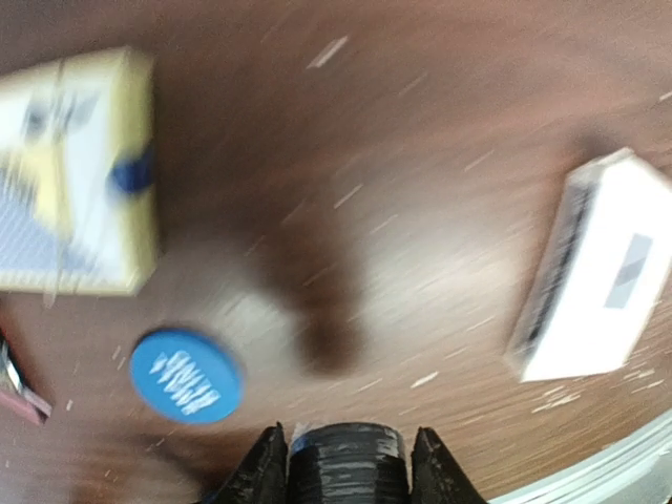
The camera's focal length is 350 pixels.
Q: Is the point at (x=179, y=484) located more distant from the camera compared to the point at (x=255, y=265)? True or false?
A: True.
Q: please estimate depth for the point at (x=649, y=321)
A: 6.4 in.
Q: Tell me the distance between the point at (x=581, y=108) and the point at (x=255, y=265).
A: 5.3 in.
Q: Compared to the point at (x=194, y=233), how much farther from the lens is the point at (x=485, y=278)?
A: 0.8 in.
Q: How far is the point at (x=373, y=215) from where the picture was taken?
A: 4.5 in.
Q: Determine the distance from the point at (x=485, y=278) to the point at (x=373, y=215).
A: 2.1 in.
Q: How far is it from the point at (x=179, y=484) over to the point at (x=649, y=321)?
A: 11.9 in.
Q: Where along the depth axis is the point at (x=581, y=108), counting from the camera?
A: 4.2 in.
